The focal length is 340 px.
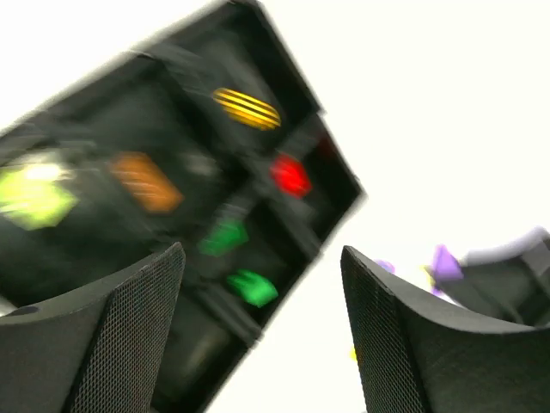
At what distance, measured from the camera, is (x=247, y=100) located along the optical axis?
42.4 cm

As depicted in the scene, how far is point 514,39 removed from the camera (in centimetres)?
65.6

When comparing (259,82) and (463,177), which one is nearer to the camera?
(259,82)

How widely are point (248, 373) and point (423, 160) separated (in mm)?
555

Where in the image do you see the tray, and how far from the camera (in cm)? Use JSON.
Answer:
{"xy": [103, 112], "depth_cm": 33.4}

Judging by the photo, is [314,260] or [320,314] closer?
[314,260]

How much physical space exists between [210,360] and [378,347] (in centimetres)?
36.4

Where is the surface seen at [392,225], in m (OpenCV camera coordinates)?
(0.237, 0.034, 0.672)

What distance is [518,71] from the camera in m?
0.729

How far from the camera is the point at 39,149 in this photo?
0.246 metres

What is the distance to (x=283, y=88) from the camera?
403mm

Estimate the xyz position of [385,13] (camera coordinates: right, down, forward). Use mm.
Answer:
(206, -361, 615)

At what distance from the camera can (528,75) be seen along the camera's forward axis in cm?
71.6

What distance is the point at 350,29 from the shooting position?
561 millimetres

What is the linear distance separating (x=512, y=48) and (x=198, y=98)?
706 mm

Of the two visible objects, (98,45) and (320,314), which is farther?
(320,314)

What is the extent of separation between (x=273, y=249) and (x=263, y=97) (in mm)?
197

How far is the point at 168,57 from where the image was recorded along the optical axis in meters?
0.296
